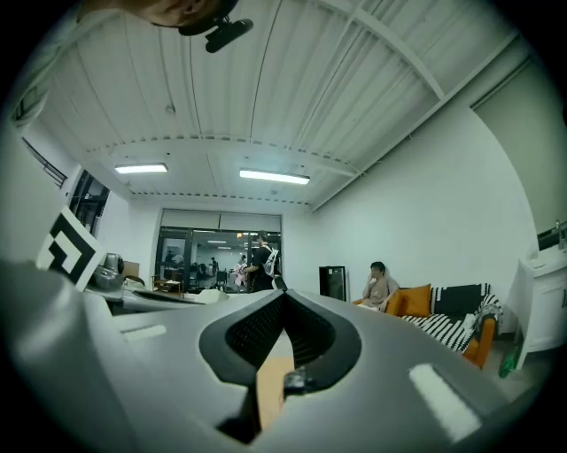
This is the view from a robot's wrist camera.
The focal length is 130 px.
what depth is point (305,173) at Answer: 2.51 m.
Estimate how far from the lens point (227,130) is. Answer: 1.51 m.
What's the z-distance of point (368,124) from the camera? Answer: 1.38 m.
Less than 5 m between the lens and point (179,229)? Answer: Yes.
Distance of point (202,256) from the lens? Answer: 3.11 m.
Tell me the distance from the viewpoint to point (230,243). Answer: 3.37 m.
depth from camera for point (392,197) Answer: 1.65 m.
